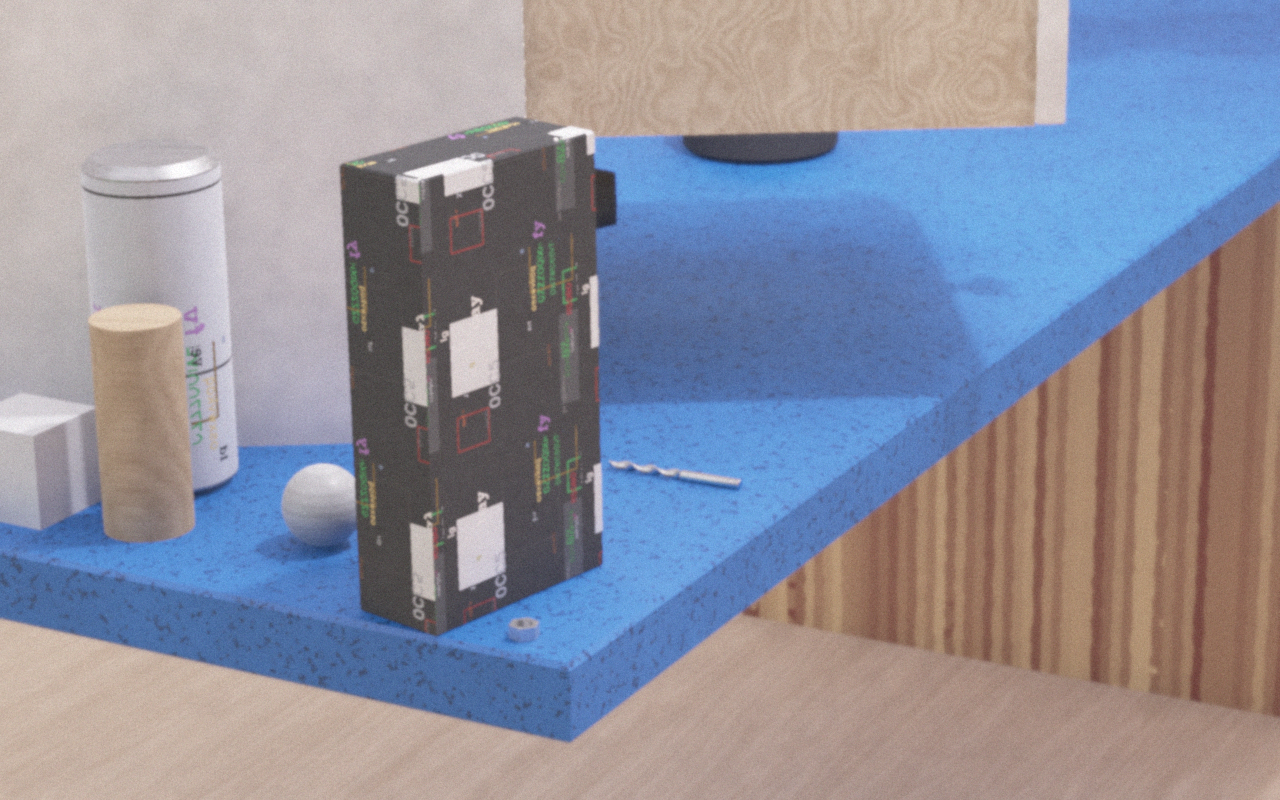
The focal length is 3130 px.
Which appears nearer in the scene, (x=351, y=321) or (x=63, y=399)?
(x=351, y=321)

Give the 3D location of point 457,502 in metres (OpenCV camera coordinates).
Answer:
(-0.063, 0.035, 1.082)

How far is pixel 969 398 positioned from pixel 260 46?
1.139ft

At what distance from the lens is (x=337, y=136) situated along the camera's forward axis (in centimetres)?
124.2

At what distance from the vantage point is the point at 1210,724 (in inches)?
96.50

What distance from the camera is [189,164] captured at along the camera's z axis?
1.186 metres

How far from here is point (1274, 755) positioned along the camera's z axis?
2.396 m

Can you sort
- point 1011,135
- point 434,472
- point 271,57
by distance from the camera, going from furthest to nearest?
point 1011,135
point 271,57
point 434,472

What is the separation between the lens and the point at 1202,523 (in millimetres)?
2444

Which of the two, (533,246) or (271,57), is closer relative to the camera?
(533,246)

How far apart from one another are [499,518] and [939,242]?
1.674 ft

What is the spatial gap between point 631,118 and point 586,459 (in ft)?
0.649

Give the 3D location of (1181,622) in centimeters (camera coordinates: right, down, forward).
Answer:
(42.9, 17.6, 247.8)

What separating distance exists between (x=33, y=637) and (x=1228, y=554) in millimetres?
1000

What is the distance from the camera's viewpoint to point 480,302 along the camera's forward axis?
3.513ft

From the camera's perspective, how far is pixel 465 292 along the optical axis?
3.491 ft

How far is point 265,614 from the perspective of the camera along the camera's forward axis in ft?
3.681
